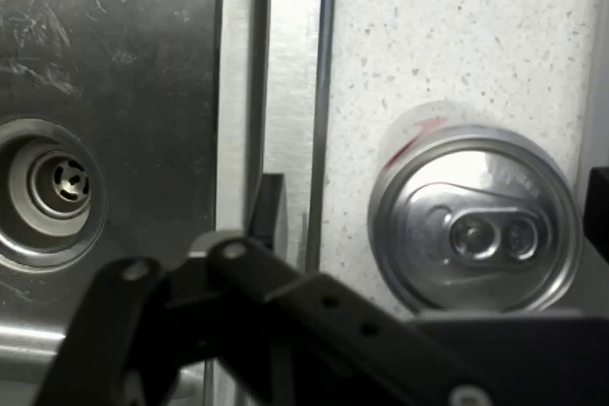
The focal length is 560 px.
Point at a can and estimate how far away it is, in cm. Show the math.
Position in the image: (477, 234)
Endpoints: (369, 206), (577, 206)
Apparent span = 577 − 369 = 208 px
True span ≈ 5.5 cm
Depth = focal length × true span ÷ apparent span = 560 × 5.5 ÷ 208 = 14.8 cm
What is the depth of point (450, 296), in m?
0.152
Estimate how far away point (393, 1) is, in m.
0.242
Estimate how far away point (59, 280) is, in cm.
42.1
